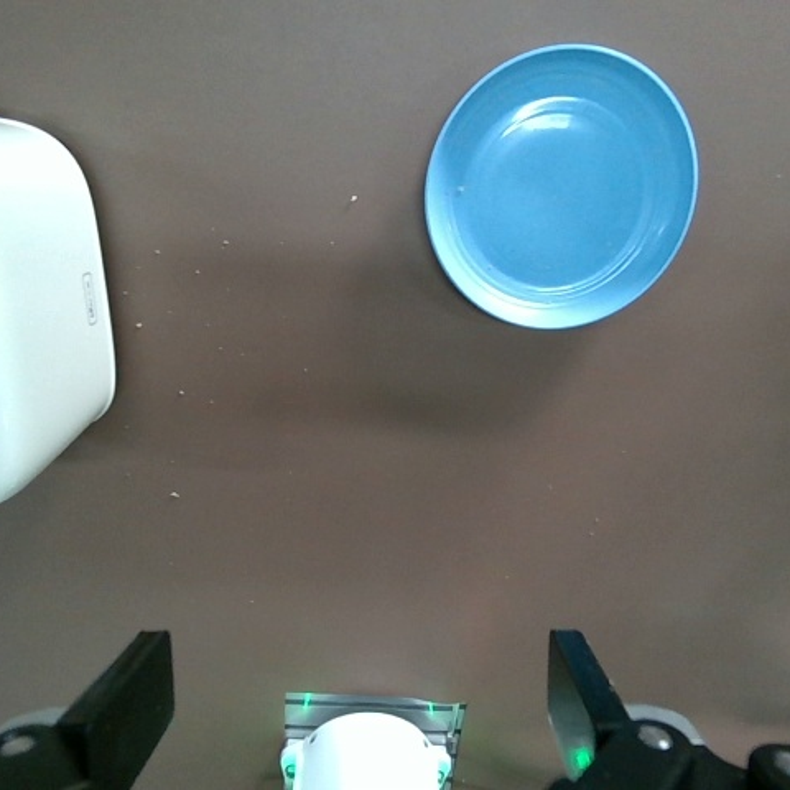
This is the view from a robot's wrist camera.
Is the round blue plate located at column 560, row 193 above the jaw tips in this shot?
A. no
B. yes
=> B. yes
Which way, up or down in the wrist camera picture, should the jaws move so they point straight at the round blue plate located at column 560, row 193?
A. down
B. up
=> B. up
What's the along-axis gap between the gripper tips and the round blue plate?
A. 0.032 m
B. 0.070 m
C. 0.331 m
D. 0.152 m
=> C. 0.331 m
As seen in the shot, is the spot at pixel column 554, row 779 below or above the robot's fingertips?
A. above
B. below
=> B. below
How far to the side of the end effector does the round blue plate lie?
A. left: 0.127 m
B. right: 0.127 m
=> B. right: 0.127 m
